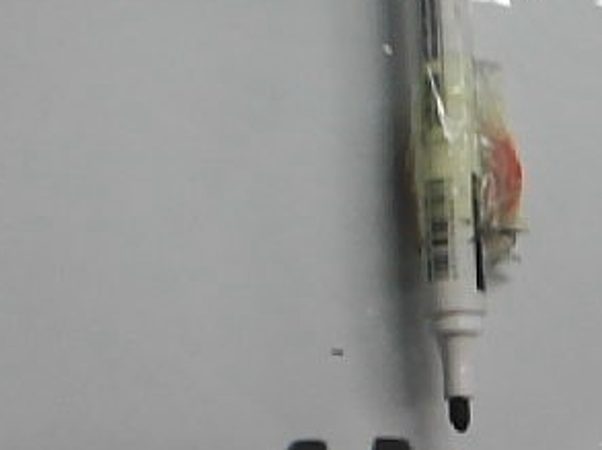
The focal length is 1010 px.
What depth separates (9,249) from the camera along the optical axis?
0.254 metres

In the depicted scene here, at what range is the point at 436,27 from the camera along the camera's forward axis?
9.63 inches

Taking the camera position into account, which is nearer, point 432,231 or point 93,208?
point 432,231

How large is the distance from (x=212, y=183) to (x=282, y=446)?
0.068m

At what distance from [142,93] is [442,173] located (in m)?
0.082

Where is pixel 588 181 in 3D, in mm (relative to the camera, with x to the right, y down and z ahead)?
(75, -11, 261)

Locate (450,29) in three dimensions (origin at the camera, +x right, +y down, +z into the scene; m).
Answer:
(0.036, -0.047, 0.244)

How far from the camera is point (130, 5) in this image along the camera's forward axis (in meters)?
0.269

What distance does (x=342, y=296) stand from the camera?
25.3cm

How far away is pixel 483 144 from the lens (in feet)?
0.797

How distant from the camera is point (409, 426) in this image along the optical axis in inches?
9.71

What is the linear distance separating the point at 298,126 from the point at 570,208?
7.3 centimetres

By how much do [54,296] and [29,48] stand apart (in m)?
0.066

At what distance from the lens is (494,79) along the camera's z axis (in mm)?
255

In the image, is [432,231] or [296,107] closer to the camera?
[432,231]

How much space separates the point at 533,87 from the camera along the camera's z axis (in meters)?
0.266

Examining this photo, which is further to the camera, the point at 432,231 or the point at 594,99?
the point at 594,99

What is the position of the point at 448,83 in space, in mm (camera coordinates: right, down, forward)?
(35, -34, 240)

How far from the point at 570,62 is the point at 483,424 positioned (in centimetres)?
9.8

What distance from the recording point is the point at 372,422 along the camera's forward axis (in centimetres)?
24.7

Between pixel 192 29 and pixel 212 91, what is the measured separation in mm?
18
